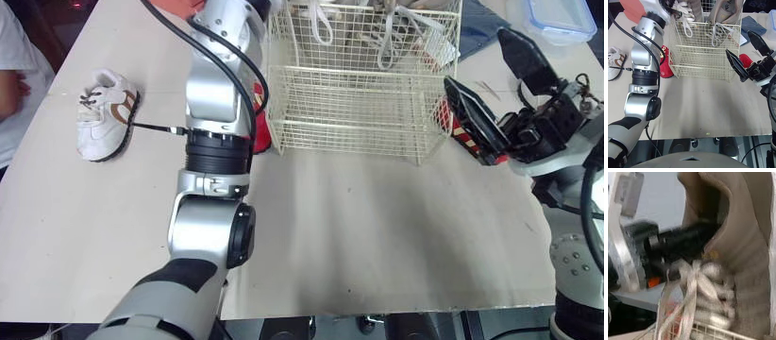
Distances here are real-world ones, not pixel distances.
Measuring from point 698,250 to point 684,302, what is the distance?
0.047 meters

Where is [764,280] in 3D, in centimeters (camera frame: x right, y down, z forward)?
(5.8, 2.0, 25.8)

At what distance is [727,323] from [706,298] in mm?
28

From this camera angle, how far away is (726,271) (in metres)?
0.269

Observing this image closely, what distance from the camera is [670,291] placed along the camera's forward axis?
288 millimetres

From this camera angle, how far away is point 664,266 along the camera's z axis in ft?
0.900

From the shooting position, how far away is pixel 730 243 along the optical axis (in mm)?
252

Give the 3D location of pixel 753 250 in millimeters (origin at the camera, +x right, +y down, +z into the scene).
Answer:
(48, -4, 255)

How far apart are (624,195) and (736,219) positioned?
0.088 metres

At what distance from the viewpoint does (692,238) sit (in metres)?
0.273

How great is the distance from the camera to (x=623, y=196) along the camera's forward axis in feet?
0.831

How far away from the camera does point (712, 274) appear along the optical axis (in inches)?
10.73

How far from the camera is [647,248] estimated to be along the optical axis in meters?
0.269

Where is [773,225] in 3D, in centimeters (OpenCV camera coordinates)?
(6.2, -2.3, 25.0)

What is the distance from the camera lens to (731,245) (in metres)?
0.252
